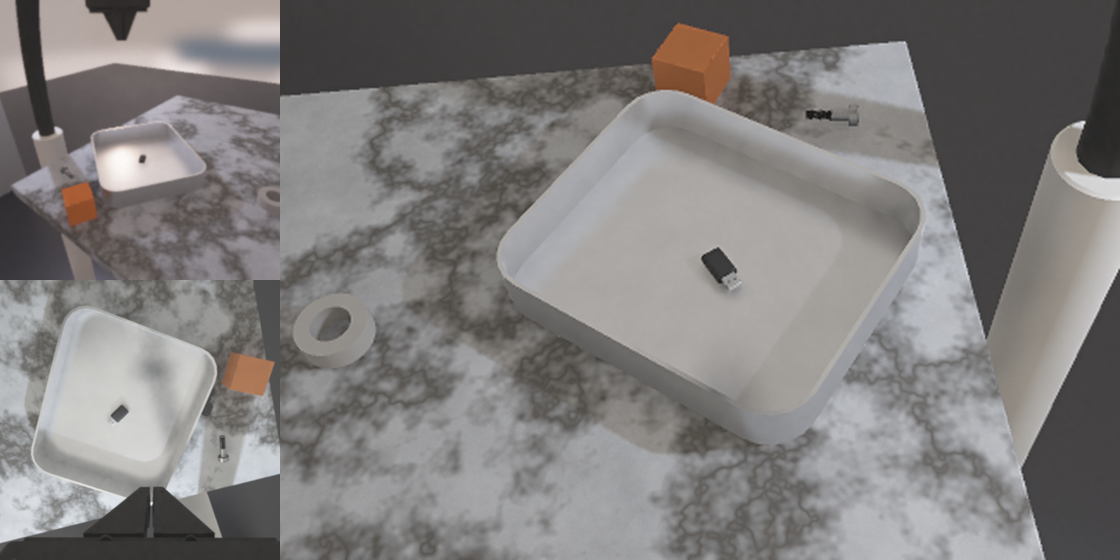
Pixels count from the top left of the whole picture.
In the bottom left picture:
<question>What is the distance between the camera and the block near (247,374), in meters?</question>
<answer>From where the picture was taken, the block near (247,374) is about 0.375 meters away.</answer>
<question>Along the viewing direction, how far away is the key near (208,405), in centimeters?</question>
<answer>Along the camera's viewing axis, the key near (208,405) is 44.0 centimeters out.</answer>
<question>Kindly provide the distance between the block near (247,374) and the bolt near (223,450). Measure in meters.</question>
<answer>The vector from the block near (247,374) to the bolt near (223,450) has a length of 0.142 meters.</answer>
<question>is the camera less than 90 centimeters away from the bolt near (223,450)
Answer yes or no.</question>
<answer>yes</answer>
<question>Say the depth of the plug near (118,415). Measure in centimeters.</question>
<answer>The plug near (118,415) has a depth from the camera of 44.4 centimeters.</answer>
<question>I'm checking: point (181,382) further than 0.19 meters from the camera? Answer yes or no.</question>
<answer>yes</answer>
